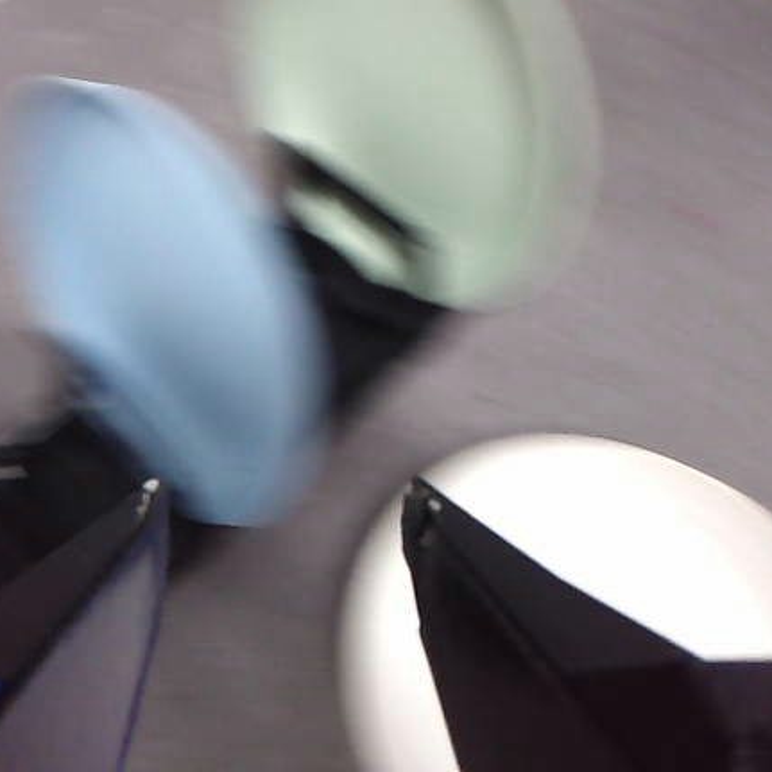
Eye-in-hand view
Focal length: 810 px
In this shot, which object is closer to the gripper's fingertips, the blue plate at (169,291) or the green plate at (418,90)?

the blue plate

Measured from the camera's view, what's the offset of the yellow plate at (652,540) from the blue plate at (169,291) in left/right, up/down and forward/back? [cm]

22.8 centimeters to the right; 11.7 centimeters down; 3.4 centimeters back

